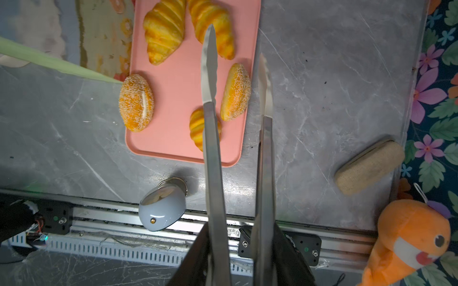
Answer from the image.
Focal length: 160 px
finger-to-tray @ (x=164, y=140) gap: 33.6 cm
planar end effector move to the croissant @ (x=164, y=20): 14.4 cm to the left, 13.9 cm up
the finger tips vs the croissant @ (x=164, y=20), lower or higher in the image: lower
